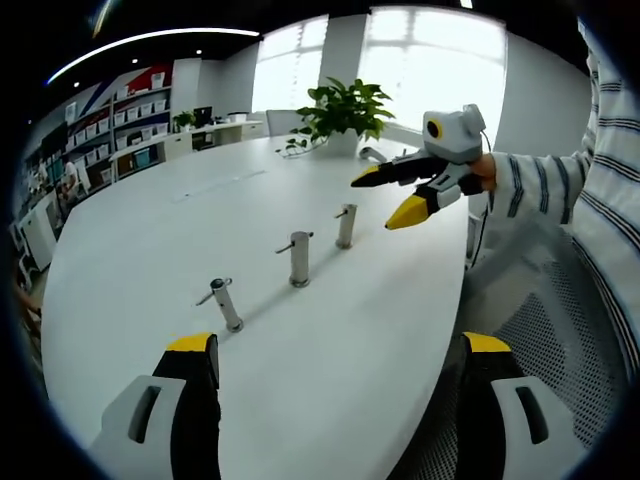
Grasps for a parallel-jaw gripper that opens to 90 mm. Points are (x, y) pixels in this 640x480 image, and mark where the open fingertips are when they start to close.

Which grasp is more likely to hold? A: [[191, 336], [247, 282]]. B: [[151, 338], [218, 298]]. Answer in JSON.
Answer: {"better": "A", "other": "finger_hits_object"}

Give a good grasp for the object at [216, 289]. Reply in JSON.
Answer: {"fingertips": [[210, 299], [244, 310]]}

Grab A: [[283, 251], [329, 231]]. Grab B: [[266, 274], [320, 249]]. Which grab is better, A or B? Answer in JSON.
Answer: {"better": "B", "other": "slips"}

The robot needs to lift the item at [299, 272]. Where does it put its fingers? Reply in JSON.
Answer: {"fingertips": [[275, 254], [323, 266]]}

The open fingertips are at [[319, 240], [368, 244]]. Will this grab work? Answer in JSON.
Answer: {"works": false, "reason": "misses"}

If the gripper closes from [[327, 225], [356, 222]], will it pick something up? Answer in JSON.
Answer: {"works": true}

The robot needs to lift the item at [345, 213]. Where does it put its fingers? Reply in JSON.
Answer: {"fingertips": [[323, 222], [365, 227]]}

